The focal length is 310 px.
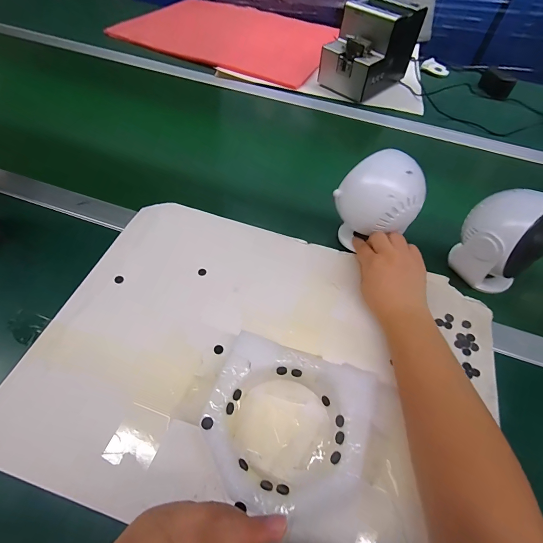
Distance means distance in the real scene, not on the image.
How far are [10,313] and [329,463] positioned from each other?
38.0cm

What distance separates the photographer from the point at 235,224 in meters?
0.46

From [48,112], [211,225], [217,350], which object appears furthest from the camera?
[48,112]

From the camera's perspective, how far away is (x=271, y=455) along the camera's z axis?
0.982 ft

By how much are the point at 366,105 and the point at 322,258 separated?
1.515 ft

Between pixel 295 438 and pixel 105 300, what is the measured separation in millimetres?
265

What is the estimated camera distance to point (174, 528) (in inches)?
7.39

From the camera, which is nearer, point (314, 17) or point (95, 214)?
point (95, 214)

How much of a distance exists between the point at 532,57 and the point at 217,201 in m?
1.29

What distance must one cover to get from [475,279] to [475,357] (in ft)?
0.35

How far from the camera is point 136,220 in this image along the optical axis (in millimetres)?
451

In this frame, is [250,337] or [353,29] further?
[353,29]

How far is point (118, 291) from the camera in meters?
0.39

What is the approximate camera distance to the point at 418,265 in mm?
366

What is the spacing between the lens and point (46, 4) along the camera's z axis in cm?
112.5

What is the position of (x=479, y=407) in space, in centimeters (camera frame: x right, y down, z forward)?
(17.9, 11.7, 26.8)

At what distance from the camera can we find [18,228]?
442 millimetres

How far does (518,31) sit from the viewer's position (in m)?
0.83

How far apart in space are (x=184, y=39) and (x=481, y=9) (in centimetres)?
81.8

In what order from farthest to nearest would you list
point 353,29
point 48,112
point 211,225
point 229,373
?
point 48,112 → point 353,29 → point 211,225 → point 229,373

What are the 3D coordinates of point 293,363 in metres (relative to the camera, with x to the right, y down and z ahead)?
(0.022, 0.091, 0.311)

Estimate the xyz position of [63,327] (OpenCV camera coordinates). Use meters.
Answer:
(-0.231, 0.063, 0.352)

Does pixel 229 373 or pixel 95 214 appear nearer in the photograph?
pixel 229 373
